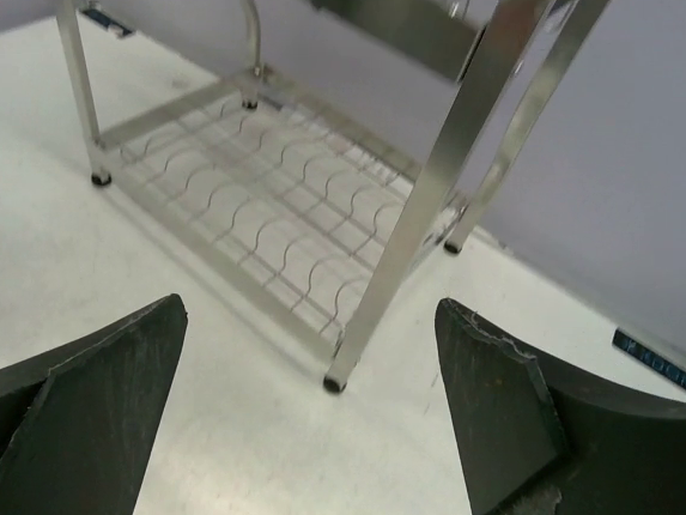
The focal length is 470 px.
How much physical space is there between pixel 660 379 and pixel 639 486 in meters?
0.64

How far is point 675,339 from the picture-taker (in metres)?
0.63

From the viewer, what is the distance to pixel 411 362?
514 millimetres

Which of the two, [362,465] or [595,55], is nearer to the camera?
[362,465]

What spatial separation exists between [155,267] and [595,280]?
56.7 centimetres

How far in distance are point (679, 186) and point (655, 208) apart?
36mm

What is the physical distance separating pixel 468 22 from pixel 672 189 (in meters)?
0.45

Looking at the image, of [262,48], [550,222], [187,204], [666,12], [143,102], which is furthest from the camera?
[262,48]

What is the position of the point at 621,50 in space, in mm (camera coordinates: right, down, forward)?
(285, -211, 483)

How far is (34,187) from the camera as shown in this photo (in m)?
0.55

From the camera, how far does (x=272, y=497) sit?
1.315 ft

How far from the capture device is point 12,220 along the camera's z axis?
0.51 metres

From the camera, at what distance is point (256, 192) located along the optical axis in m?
0.62

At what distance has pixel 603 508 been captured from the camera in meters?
0.06

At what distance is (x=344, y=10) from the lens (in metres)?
0.23

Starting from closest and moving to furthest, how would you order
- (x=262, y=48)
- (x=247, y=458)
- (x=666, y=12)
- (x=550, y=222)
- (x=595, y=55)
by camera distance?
(x=247, y=458)
(x=666, y=12)
(x=595, y=55)
(x=550, y=222)
(x=262, y=48)

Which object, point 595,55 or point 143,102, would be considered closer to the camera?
point 595,55

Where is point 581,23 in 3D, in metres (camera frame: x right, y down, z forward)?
(0.177, -0.174, 0.350)

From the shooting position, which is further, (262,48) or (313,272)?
(262,48)

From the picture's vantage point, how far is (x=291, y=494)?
1.333ft

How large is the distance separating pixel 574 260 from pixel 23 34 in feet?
2.97

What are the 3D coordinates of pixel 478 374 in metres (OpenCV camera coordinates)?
(0.032, 0.027, 0.111)

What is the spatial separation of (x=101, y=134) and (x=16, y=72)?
0.940 ft
